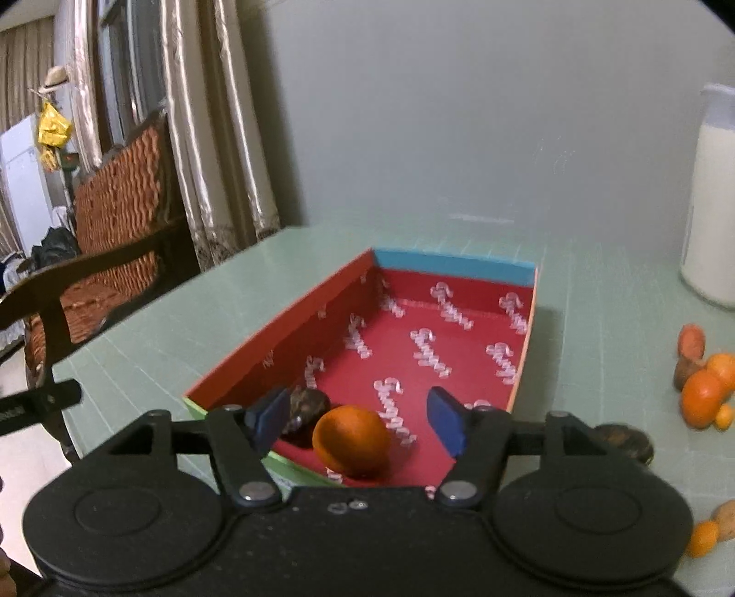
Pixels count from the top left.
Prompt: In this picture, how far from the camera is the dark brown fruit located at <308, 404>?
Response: about 20.3cm

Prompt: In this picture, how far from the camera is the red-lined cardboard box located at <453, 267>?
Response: about 30.6cm

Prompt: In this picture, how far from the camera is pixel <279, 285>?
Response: about 43.6cm

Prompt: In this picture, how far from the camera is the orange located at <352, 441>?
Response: about 16.2cm

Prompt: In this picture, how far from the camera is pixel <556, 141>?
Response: about 38.5cm

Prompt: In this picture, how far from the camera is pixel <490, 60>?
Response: about 37.5cm

